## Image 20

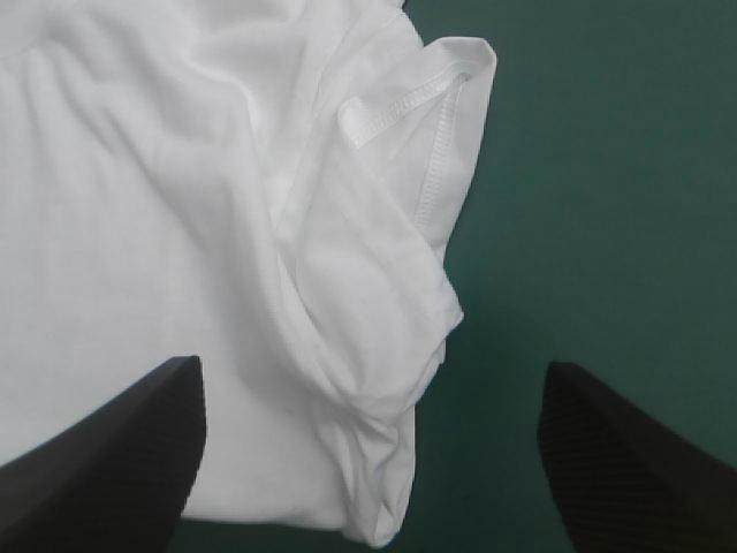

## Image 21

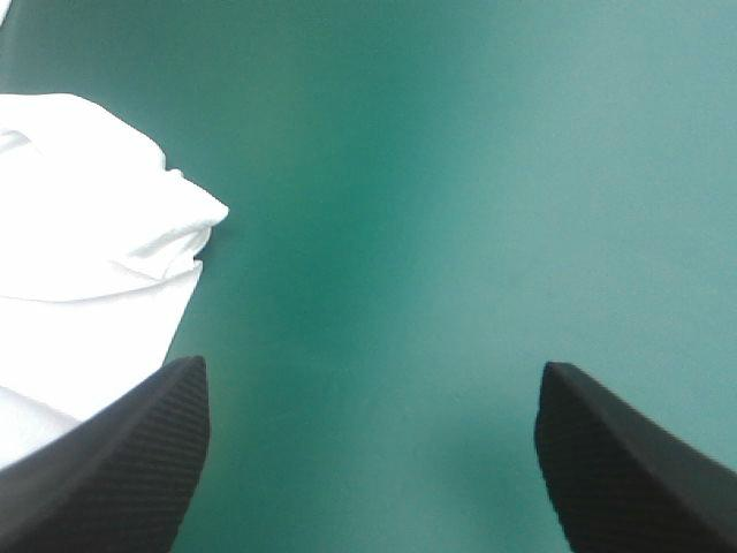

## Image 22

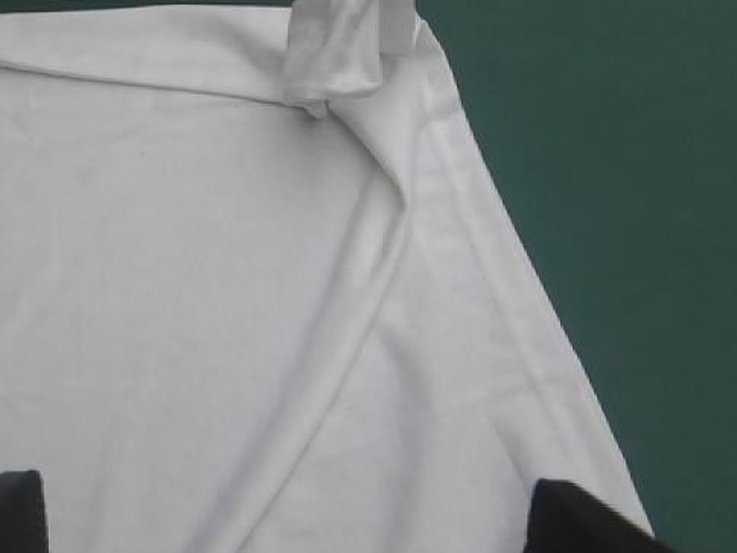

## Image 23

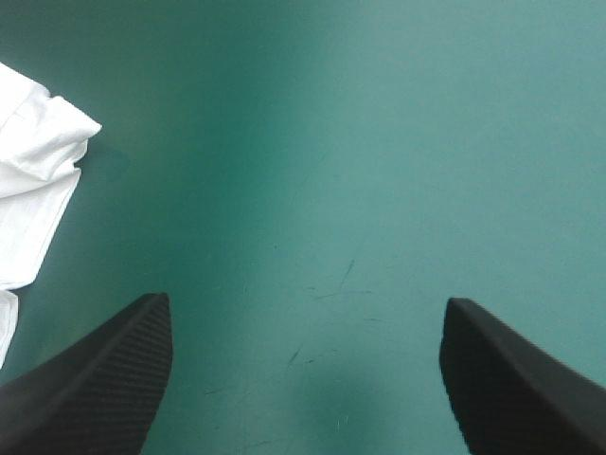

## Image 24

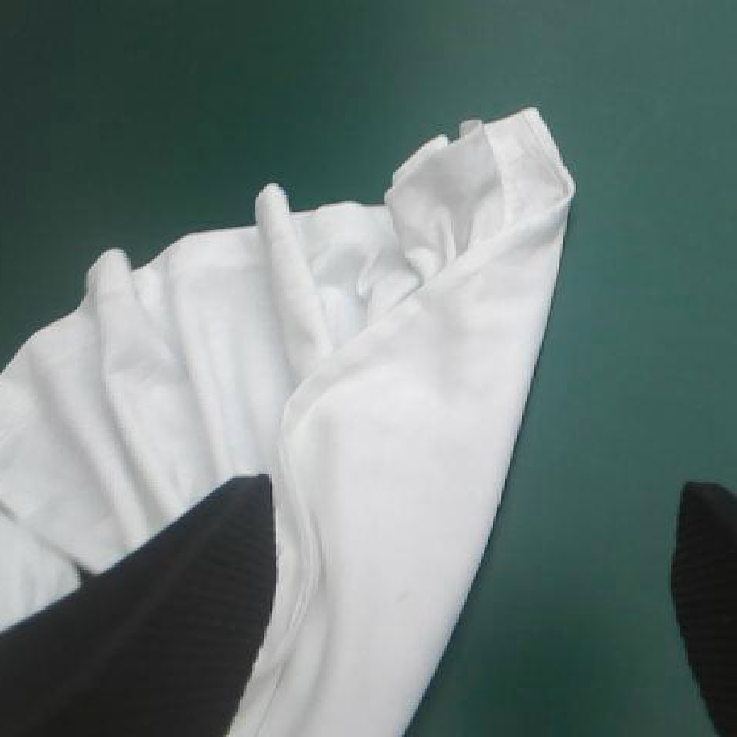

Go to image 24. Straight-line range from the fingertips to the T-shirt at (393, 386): 18.4 cm.
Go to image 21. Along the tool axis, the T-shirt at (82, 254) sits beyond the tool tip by 27.5 cm.
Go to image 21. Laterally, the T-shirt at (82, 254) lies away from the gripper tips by 20.4 cm left.
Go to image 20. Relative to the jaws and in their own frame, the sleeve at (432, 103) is 2.8 cm right, 4.4 cm up and 16.7 cm forward.
